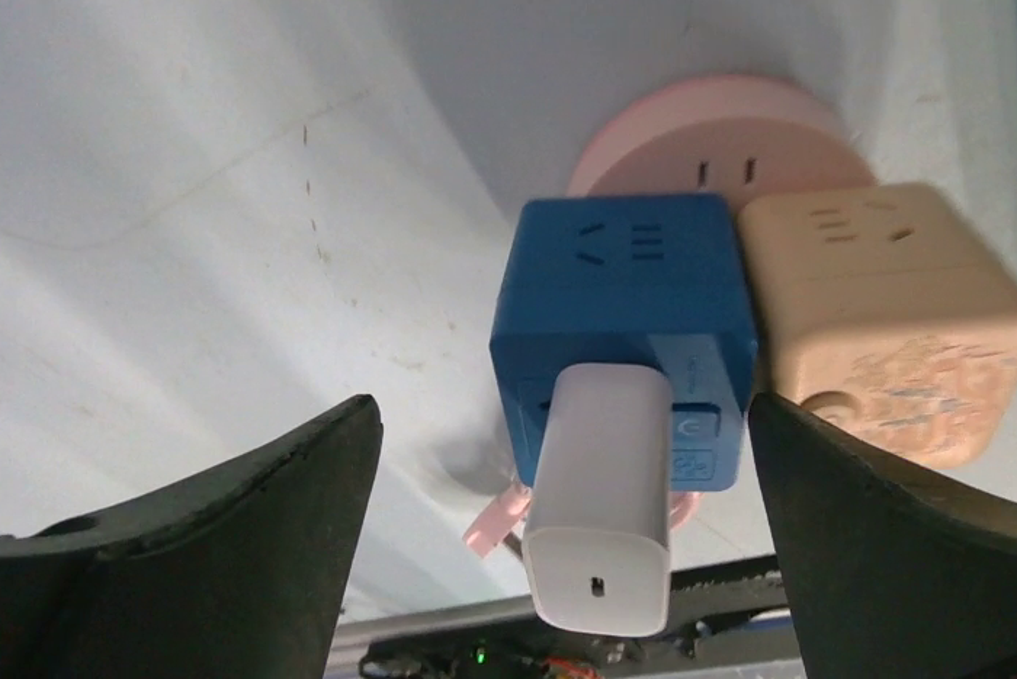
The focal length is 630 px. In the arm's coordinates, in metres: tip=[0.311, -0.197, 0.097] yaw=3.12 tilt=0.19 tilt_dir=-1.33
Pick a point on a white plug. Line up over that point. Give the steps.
White plug: pixel (599, 515)
Spot straight below the gripper: (564, 405)
Gap right in the image ≈ 0.009 m
Gap up in the image ≈ 0.013 m (measured in the arm's xy plane; from this camera angle, the point appears below the landing spot)
Image right, in the arm's axes = (cos(yaw), sin(yaw)) = (cos(3.12), sin(3.12)) = (-1.000, 0.022)
Image up, in the arm's axes = (-sin(yaw), cos(yaw)) = (-0.022, -1.000)
Move = gap right × image right + gap up × image up = 0.009 × (-1.000, 0.022) + 0.013 × (-0.022, -1.000) = (-0.009, -0.013) m
Goal = tip + move = (0.311, -0.197) + (-0.009, -0.013) = (0.302, -0.210) m
Length of the move = √((-0.009)² + (-0.013)²) = 0.016 m
Lined up to begin with (within 0.02 m)? 0.016 < 0.02, so yes
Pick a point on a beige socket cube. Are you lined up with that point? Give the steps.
Beige socket cube: pixel (902, 319)
Spot straight below the gripper: (564, 405)
Gap right in the image ≈ 0.071 m
Gap up in the image ≈ 0.029 m
Image right, in the arm's axes = (cos(yaw), sin(yaw)) = (cos(3.12), sin(3.12)) = (-1.000, 0.022)
Image up, in the arm's axes = (-sin(yaw), cos(yaw)) = (-0.022, -1.000)
Move = gap right × image right + gap up × image up = 0.071 × (-1.000, 0.022) + 0.029 × (-0.022, -1.000) = (-0.072, -0.027) m
Goal = tip + move = (0.311, -0.197) + (-0.072, -0.027) = (0.239, -0.224) m
Length of the move = √((-0.072)² + (-0.027)²) = 0.077 m
Lined up (within 0.02 m)? 0.077 ≥ 0.02, so no
